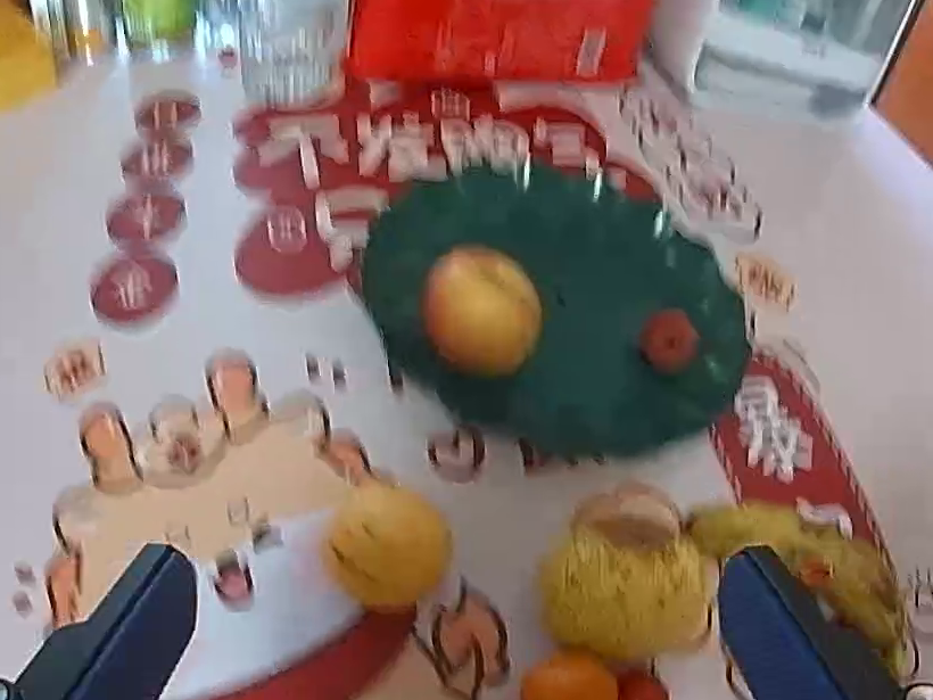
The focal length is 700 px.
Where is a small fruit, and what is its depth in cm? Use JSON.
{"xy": [569, 694], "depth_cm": 24.9}
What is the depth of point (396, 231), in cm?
41.9
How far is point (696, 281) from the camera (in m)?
0.438
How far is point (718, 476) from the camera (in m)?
0.368
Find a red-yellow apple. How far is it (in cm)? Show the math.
Location: (481, 309)
Opposite edges: (469, 374), (494, 250)
Size in pixels = √((494 - 469)² + (374 - 250)²) = 126 px
True size ≈ 6.6 cm
Depth = focal length × true size / size in pixels = 700 × 6.6 / 126 = 36.7 cm
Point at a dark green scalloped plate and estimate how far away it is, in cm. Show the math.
Location: (608, 257)
Opposite edges: (369, 239), (741, 378)
Size in pixels = √((741 - 369)² + (378 - 239)²) = 397 px
True size ≈ 23.4 cm
Depth = focal length × true size / size in pixels = 700 × 23.4 / 397 = 41.3 cm
